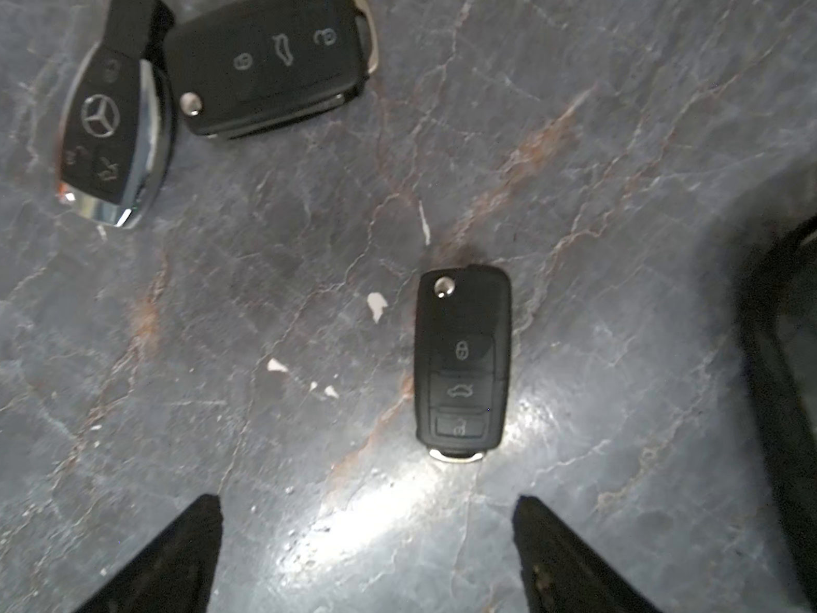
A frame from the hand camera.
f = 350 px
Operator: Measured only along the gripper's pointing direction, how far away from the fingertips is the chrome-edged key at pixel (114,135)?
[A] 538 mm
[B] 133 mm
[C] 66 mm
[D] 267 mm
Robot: [C]
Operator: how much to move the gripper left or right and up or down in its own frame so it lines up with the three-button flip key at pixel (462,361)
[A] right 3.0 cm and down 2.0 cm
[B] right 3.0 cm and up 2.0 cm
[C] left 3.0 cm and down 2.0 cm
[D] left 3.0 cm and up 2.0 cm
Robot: [B]
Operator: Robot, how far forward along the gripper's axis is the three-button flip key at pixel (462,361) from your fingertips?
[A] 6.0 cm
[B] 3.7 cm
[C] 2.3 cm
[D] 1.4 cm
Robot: [B]
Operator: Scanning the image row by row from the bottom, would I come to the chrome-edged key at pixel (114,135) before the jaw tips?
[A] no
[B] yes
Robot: [A]
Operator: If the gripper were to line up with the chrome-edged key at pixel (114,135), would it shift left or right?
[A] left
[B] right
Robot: [A]
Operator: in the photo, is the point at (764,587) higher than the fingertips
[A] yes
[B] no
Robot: [B]
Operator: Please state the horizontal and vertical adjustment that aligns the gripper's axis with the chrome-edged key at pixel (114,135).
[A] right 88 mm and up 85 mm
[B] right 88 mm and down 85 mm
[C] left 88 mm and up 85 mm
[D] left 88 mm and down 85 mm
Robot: [C]
